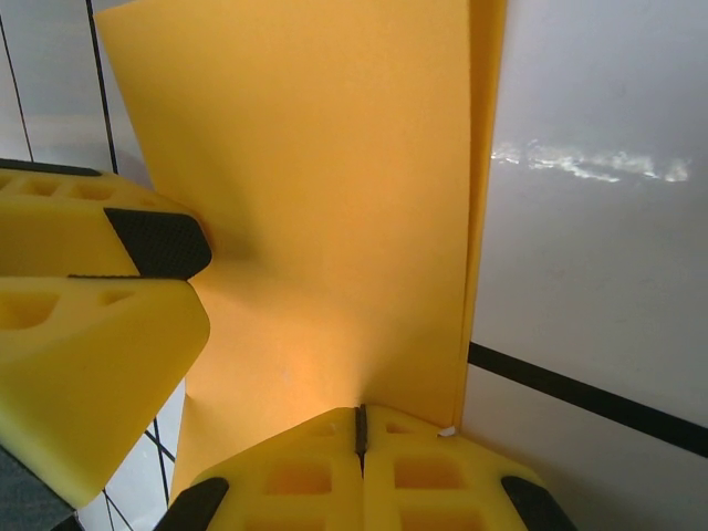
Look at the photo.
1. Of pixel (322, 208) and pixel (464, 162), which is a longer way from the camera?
Pixel (322, 208), it's more distant.
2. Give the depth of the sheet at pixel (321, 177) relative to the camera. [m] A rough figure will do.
I'd estimate 0.09 m.
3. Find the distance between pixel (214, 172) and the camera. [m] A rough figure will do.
About 0.11 m from the camera.
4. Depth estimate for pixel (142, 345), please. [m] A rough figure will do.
That's 0.08 m.
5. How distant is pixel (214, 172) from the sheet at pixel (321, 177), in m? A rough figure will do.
Looks like 0.04 m.
